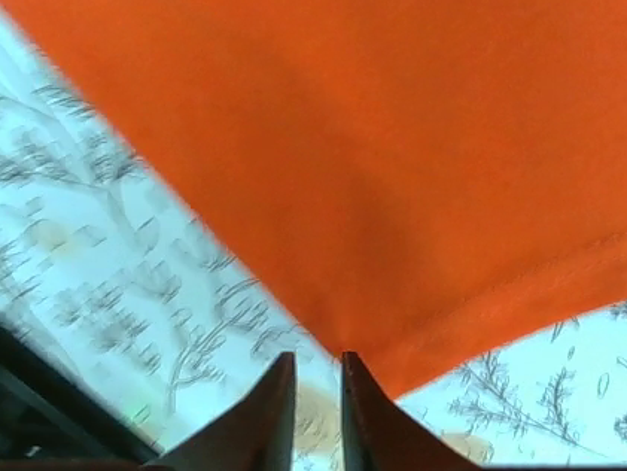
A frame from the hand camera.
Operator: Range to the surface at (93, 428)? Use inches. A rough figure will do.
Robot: 9 in
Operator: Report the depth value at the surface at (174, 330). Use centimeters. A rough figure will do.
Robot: 18 cm
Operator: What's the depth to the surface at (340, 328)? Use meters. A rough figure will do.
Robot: 0.16 m
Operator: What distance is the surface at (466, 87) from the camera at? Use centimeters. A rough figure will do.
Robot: 12 cm
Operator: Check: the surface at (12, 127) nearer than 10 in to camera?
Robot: yes
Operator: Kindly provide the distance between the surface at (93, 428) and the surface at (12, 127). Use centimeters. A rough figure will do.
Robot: 13 cm
